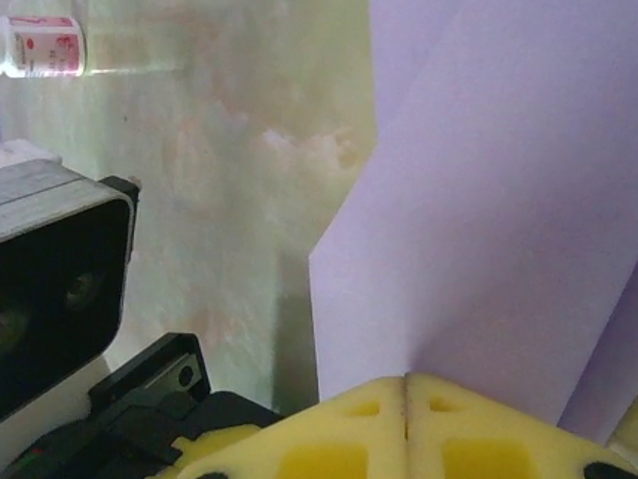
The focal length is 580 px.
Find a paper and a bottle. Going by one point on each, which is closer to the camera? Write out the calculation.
Paper: at (476, 256), depth ~ 9.8 cm
Bottle: at (21, 48), depth ~ 26.6 cm
Depths: 9.8 < 26.6
Answer: paper
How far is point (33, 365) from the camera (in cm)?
11.6
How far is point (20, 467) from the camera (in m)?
0.127
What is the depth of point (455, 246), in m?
0.100
